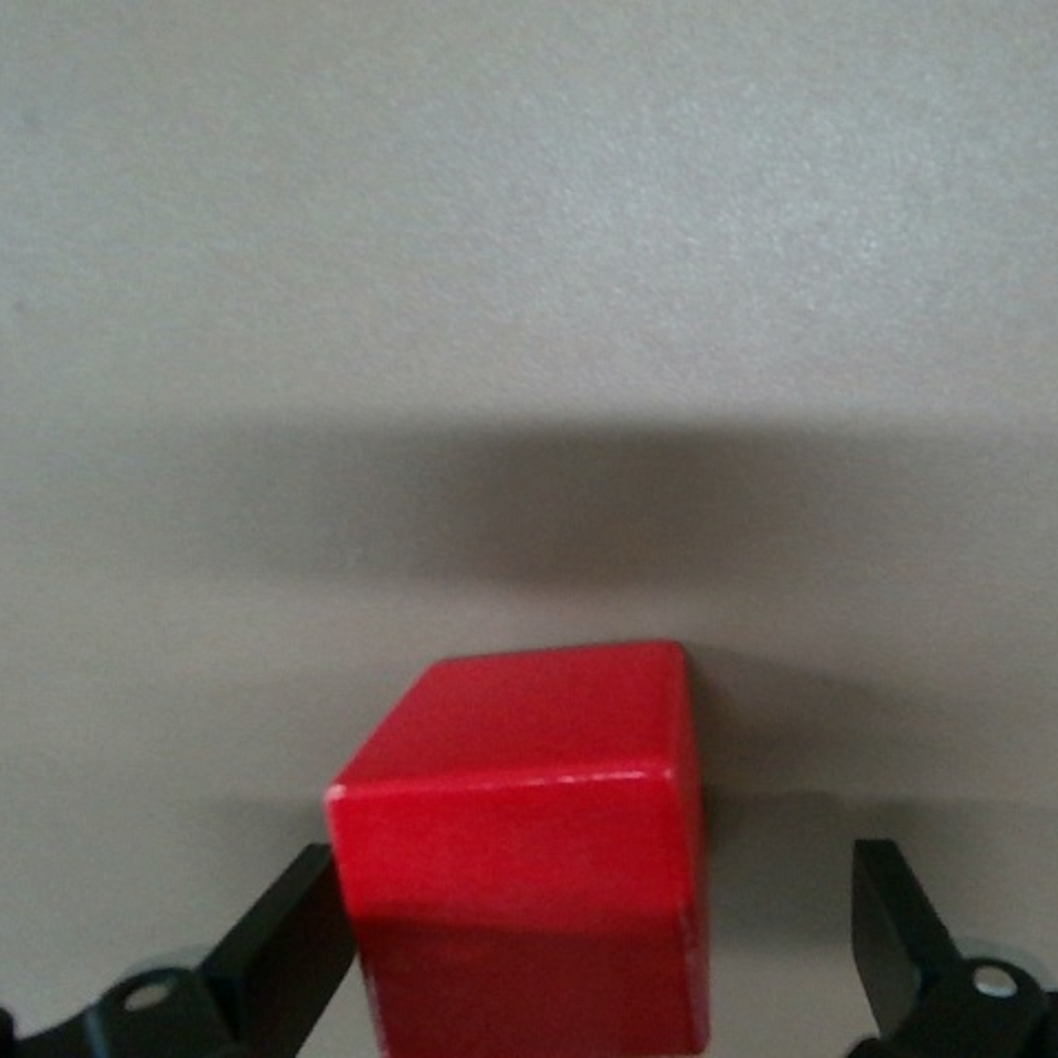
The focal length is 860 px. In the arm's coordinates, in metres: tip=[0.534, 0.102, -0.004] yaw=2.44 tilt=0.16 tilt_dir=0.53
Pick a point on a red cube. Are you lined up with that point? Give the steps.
Red cube: pixel (523, 878)
Spot straight below the gripper: (603, 861)
Gap right in the picture ≈ -0.005 m
Gap up in the picture ≈ 0.026 m
Picture right, in the arm's axes = (cos(yaw), sin(yaw)) = (cos(2.44), sin(2.44)) = (-0.764, 0.645)
Picture up, in the arm's axes = (-sin(yaw), cos(yaw)) = (-0.645, -0.764)
Move = gap right × picture right + gap up × picture up = -0.005 × (-0.764, 0.645) + 0.026 × (-0.645, -0.764) = (-0.013, -0.023) m
New position = tip + move = (0.534, 0.102) + (-0.013, -0.023) = (0.521, 0.079) m
Length of the move = √((-0.013)² + (-0.023)²) = 0.026 m
Lined up (within 0.02 m)? 0.026 ≥ 0.02, so no
